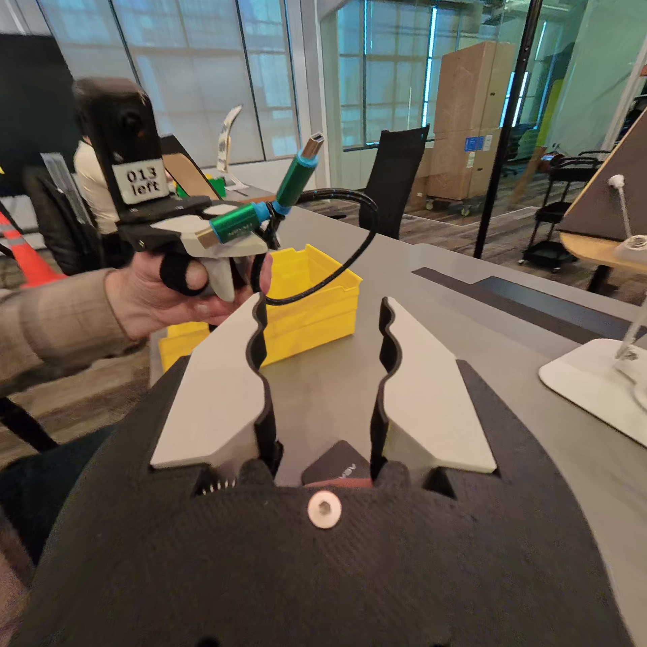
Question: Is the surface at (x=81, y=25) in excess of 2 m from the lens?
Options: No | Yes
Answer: Yes

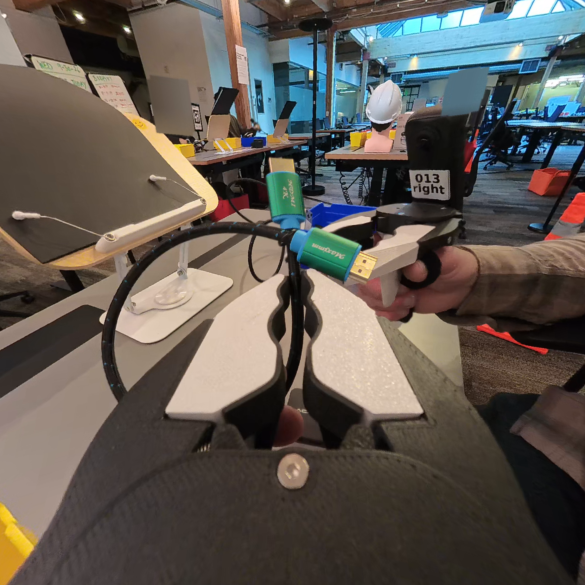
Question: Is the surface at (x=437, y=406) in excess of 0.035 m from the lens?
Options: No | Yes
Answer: Yes

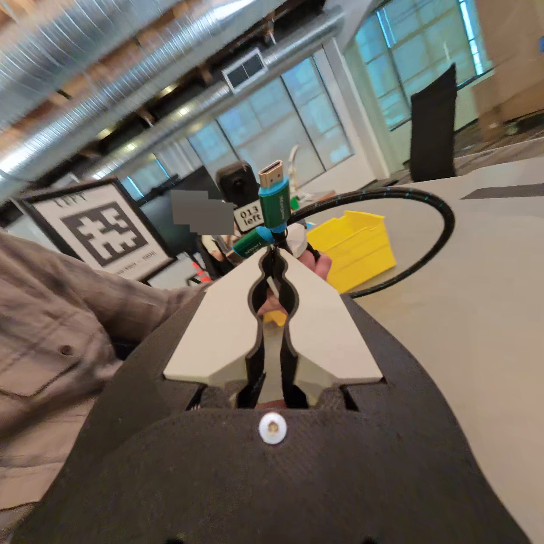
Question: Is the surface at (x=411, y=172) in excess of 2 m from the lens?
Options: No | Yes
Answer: No

